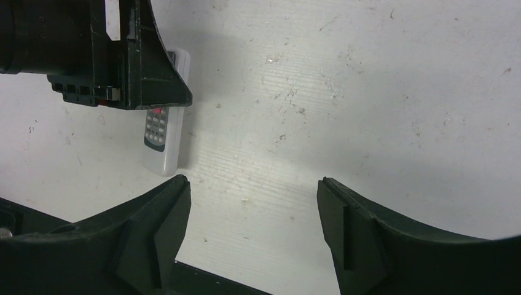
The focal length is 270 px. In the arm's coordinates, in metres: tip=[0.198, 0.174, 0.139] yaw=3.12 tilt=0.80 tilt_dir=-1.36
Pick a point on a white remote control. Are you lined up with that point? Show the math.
White remote control: at (163, 118)
Going straight down, the gripper lands at: (284, 151)
Offset right in the image ≈ -0.129 m
Offset up in the image ≈ 0.034 m
Image right, in the arm's axes = (cos(yaw), sin(yaw)) = (cos(3.12), sin(3.12)) = (-1.000, 0.022)
Image up, in the arm's axes = (-sin(yaw), cos(yaw)) = (-0.022, -1.000)
Move = offset right × image right + offset up × image up = -0.129 × (-1.000, 0.022) + 0.034 × (-0.022, -1.000) = (0.128, -0.037) m
Goal = tip + move = (0.198, 0.174) + (0.128, -0.037) = (0.326, 0.137) m
Distance to move = √(0.128² + (-0.037)²) = 0.133 m
Lined up (within 0.02 m)? 0.133 ≥ 0.02, so no
